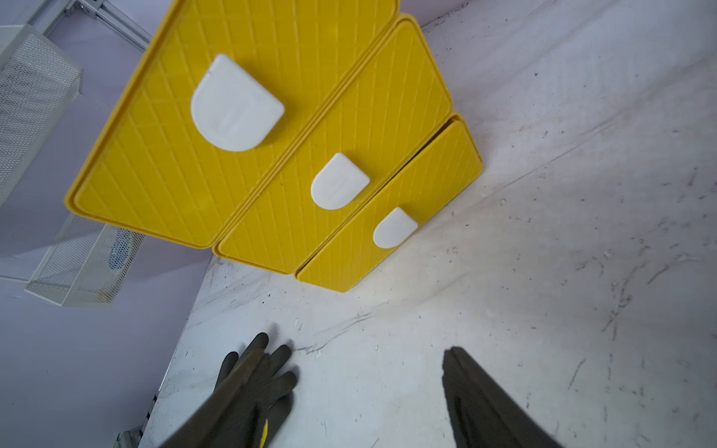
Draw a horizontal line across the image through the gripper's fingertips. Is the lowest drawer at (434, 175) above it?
Yes
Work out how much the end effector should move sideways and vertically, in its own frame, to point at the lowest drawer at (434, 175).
Right by 6.4 cm / up by 2.6 cm
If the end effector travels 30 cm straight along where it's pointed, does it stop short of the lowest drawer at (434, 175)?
No
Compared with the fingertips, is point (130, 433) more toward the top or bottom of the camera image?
Bottom
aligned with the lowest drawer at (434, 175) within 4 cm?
No
